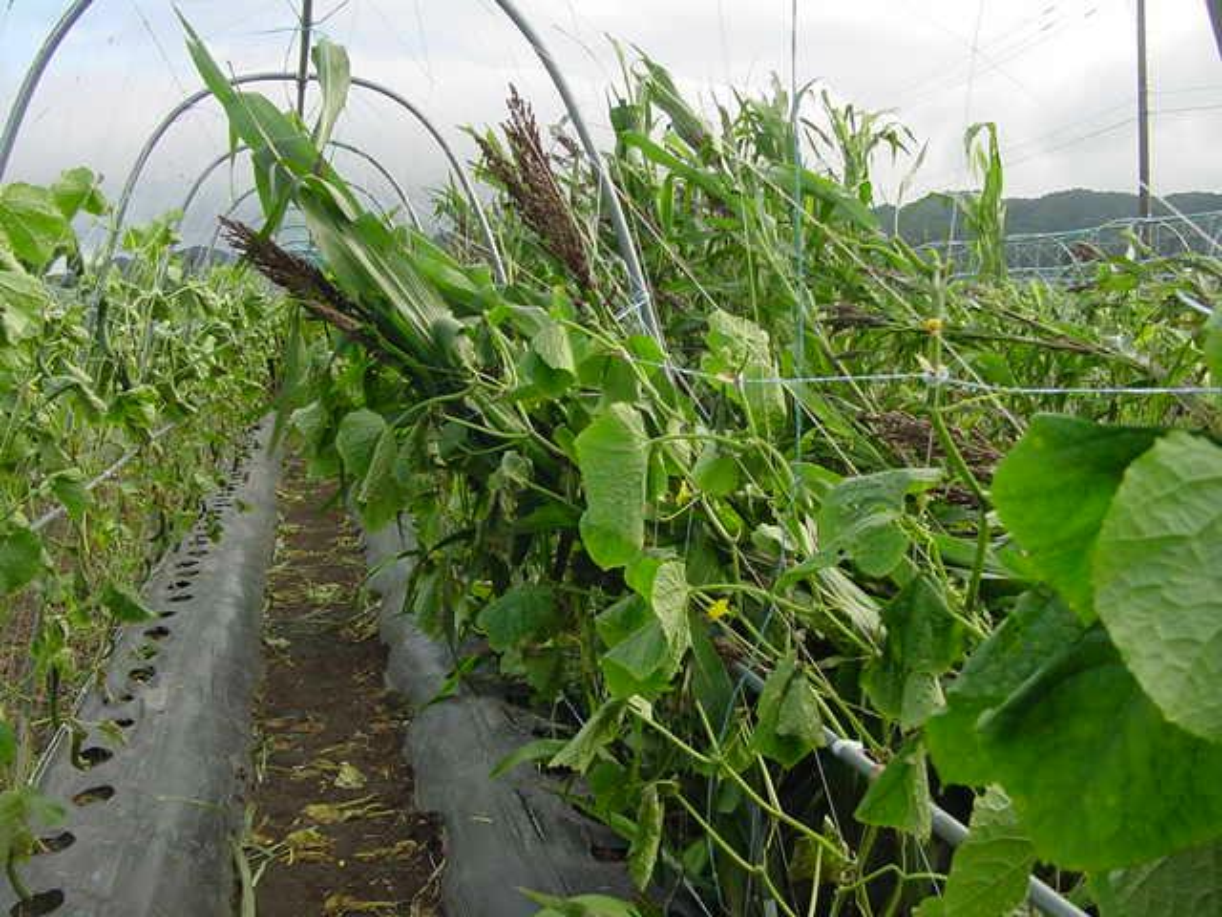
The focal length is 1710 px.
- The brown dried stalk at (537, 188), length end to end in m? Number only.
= 0.33
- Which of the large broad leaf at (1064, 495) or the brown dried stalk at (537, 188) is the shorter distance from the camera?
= large broad leaf
